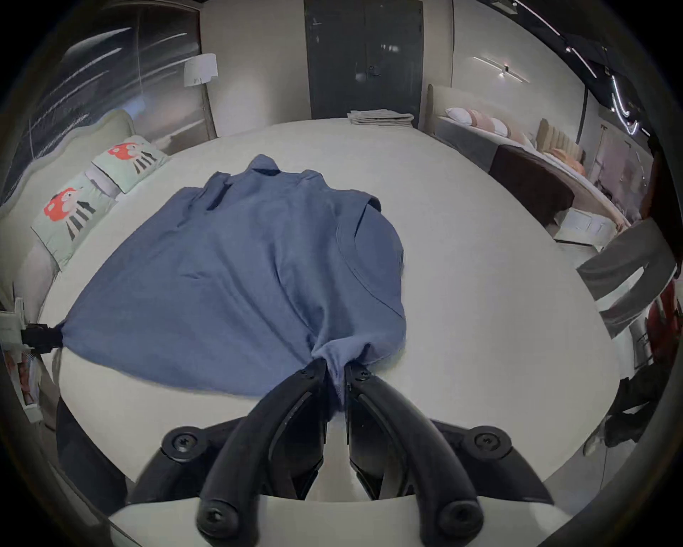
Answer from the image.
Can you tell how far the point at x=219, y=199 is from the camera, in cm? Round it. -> 28 centimeters
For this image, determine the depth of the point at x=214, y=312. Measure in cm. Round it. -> 15 centimeters
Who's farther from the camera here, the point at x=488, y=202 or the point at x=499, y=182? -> The point at x=499, y=182
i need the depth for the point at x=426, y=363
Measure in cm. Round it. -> 14 centimeters
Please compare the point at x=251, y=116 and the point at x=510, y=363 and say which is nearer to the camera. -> The point at x=510, y=363
